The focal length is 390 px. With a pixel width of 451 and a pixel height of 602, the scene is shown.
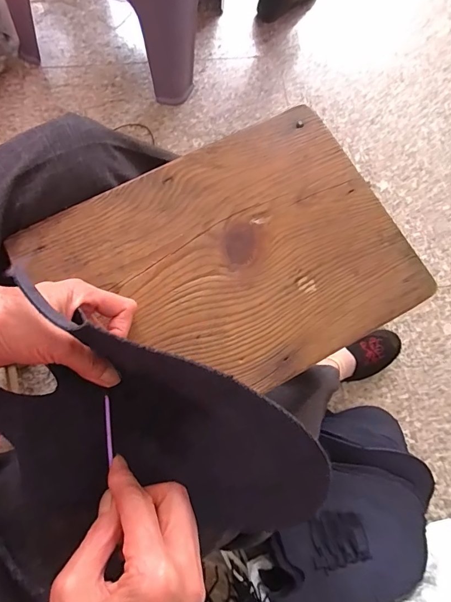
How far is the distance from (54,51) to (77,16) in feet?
0.35

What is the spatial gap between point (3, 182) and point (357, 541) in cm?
65.6

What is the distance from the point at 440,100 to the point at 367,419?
774 mm

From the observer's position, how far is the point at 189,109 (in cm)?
86.8

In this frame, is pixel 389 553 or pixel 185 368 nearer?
pixel 185 368

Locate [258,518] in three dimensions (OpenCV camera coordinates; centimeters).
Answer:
(2.3, 16.4, 29.8)

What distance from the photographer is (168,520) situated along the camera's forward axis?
9.29 inches

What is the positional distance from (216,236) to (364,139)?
713 millimetres

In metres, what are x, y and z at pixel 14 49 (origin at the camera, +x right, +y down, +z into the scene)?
(-0.474, -0.562, 0.805)

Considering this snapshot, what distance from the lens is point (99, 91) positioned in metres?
0.85

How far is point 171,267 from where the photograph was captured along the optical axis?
0.35 m

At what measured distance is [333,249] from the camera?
1.227 feet

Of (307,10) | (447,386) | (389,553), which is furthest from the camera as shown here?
(307,10)

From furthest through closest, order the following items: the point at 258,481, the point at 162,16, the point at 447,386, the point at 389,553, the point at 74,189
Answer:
the point at 447,386, the point at 162,16, the point at 389,553, the point at 74,189, the point at 258,481

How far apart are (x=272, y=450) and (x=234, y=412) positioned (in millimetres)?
39

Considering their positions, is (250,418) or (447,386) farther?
(447,386)

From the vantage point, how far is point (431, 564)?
23.67 inches

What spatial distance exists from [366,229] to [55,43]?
0.89 metres

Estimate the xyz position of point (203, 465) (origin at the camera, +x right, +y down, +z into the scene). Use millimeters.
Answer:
(-19, 126, 299)

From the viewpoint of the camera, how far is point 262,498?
11.57 inches

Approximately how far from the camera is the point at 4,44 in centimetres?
78.0

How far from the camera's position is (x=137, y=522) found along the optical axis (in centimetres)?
22.2

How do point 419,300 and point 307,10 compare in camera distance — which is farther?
point 307,10
